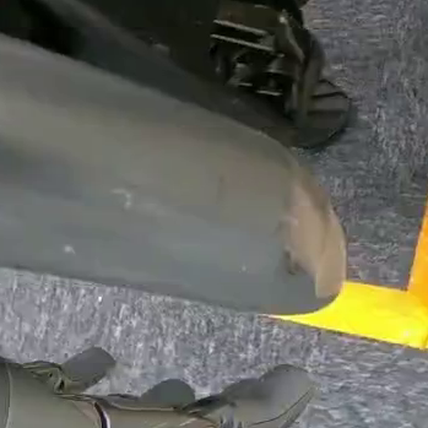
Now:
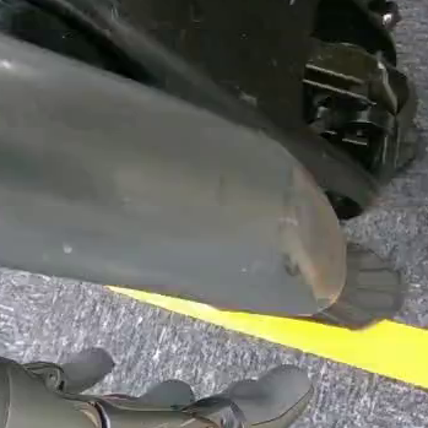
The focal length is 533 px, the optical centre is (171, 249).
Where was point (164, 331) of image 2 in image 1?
[124, 308]
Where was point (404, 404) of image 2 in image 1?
[350, 354]
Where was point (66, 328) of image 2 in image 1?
[28, 313]
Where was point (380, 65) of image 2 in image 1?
[282, 19]
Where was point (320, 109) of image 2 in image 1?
[238, 66]
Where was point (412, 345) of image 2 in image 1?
[354, 299]
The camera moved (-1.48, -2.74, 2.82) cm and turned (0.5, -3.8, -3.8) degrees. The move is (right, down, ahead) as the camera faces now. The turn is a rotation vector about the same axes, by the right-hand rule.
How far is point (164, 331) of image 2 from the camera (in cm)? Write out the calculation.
Same point in image 1: (124, 308)
Lens distortion: small
Corrected for the turn = (124, 308) rotated by (-0.5, 3.8, 3.8) degrees = (155, 310)
Shift in y = 310 - 331 = -21 px
Pixels from centre = 310 - 249 = 61 px
Depth = (focal length * move down - pixels from centre * move ahead) / shift = (533 * (-2.74) - 61 * 2.82) / (-21) = (-1460.42 - 172.02) / (-21) = -1632.44 / (-21) = 77.7 cm
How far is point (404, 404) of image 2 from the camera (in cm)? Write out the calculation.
Same point in image 1: (350, 354)
Lens distortion: small
Corrected for the turn = (350, 354) rotated by (-0.5, 3.8, 3.8) degrees = (383, 375)
Shift in y = 375 - 404 = -29 px
Pixels from centre = 375 - 249 = 126 px
Depth = (focal length * move down - pixels from centre * move ahead) / shift = (533 * (-2.74) - 126 * 2.82) / (-29) = (-1460.42 - 355.32) / (-29) = -1815.74 / (-29) = 62.6 cm
